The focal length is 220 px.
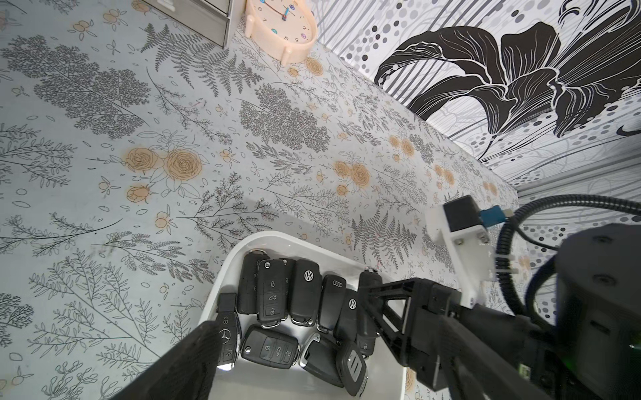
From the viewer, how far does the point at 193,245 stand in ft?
0.866

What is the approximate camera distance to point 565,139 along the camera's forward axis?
2.045 feet

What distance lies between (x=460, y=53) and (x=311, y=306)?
1.837 feet

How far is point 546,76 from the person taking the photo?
0.499m

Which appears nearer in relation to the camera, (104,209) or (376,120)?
(104,209)

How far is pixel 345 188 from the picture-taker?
15.69 inches

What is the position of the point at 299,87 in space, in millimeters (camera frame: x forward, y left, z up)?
(411, 45, 195)

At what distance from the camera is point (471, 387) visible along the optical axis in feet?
0.212

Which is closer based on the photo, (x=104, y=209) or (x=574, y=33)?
(x=104, y=209)

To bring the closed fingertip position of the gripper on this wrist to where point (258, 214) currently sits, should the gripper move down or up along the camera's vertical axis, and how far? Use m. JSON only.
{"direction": "up", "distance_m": 0.033}

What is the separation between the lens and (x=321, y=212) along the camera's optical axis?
361mm

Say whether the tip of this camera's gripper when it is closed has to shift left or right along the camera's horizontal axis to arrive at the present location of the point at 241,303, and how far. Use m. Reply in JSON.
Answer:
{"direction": "left", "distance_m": 0.094}

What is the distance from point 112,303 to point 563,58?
2.728 feet

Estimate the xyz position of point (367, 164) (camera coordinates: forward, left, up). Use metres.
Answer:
(0.441, -0.085, 0.067)

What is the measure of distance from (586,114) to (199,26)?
2.836 ft

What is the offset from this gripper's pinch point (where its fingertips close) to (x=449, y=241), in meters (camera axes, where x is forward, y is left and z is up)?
(0.112, -0.115, 0.016)

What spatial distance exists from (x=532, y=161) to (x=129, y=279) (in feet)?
3.237

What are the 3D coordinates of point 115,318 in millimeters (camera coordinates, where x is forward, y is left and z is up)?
(216, 201, -106)

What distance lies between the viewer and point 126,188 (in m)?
0.247

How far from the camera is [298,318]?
0.881 feet

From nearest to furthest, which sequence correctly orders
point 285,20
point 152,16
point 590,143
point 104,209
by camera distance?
point 104,209, point 152,16, point 285,20, point 590,143

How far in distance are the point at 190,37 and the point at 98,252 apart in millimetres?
299

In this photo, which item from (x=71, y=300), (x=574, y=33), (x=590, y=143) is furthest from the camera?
(x=590, y=143)

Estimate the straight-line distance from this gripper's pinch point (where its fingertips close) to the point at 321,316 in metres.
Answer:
0.221

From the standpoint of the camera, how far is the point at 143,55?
0.295m

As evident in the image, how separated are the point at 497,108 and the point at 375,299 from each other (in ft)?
1.968

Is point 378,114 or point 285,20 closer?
point 285,20
